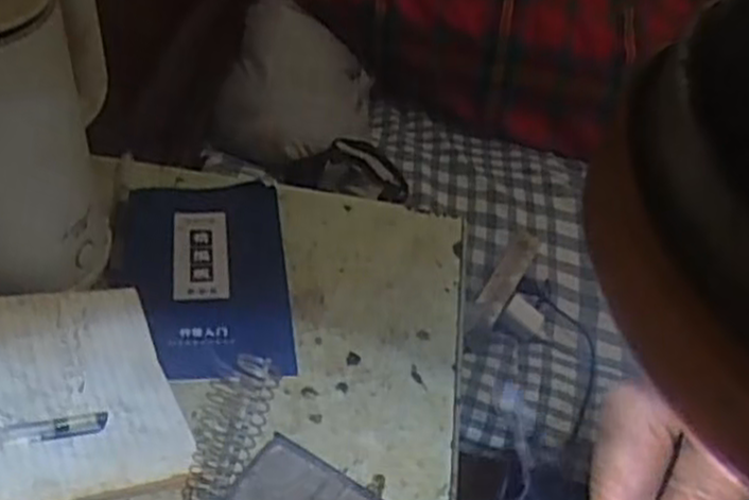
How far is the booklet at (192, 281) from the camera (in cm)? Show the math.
Opposite edges: (203, 189), (203, 379)
Physical span ≈ 15.5 cm
Span in the image = 379 − 189 = 190 px
Focal length ≈ 840 px
Distance = focal length × physical span ÷ span in the image = 840 × 15.5 ÷ 190 = 68.5 cm
